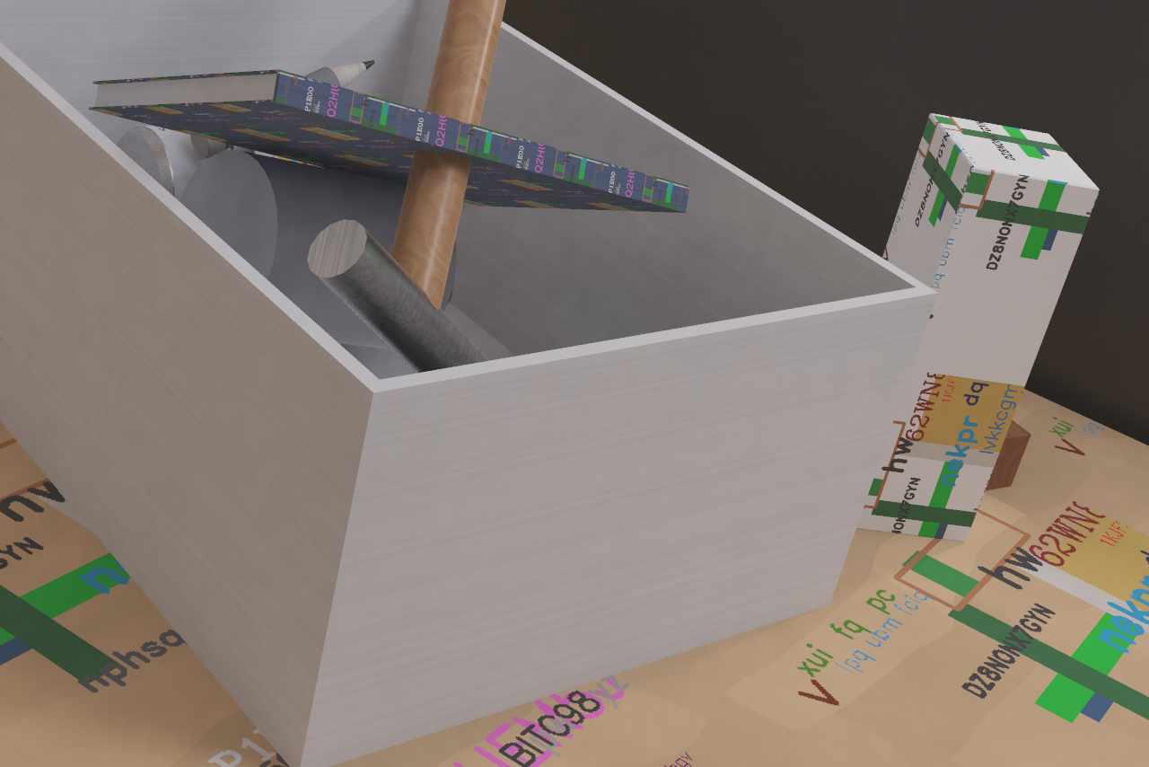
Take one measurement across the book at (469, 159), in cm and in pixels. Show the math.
Actual span ≈ 25.2 cm
Edges: (138, 78), (682, 212)
Span in the image = sqrt((682 - 138)^2 + (212 - 78)^2) = 560 px
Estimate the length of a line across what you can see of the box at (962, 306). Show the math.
Actual span ≈ 21.6 cm
Edges: (889, 531), (1021, 130)
Span in the image = sqrt((1021 - 889)^2 + (531 - 130)^2) = 422 px
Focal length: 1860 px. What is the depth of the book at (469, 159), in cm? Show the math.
Distance = focal length * actual span / span in the image = 1860 * 25.2 / 560 = 83.7 cm
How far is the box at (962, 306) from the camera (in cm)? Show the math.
Distance = focal length * actual span / span in the image = 1860 * 21.6 / 422 = 95.2 cm
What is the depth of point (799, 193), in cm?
123.4
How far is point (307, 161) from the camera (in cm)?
90.4
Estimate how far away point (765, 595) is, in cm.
85.7
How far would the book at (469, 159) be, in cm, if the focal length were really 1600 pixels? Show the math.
Distance = focal length * actual span / span in the image = 1600 * 25.2 / 560 = 72.0 cm
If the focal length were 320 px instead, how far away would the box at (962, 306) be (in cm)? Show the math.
Distance = focal length * actual span / span in the image = 320 * 21.6 / 422 = 16.4 cm
